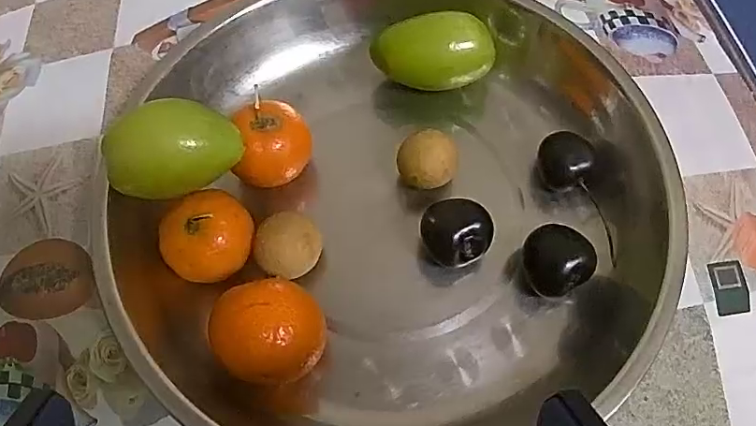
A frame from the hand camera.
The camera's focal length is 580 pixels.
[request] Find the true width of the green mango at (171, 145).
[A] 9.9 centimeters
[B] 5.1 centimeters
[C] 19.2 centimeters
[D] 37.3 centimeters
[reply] B
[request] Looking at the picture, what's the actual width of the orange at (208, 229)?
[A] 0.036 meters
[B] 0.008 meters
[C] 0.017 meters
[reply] A
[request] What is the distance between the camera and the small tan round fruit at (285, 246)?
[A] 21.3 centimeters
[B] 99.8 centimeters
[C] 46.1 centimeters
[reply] A
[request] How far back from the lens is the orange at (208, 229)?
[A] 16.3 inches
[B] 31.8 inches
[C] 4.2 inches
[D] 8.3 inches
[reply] D
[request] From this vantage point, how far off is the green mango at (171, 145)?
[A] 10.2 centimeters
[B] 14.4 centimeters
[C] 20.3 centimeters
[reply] C
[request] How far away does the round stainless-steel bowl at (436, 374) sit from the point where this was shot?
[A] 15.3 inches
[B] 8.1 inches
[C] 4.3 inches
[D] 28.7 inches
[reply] B
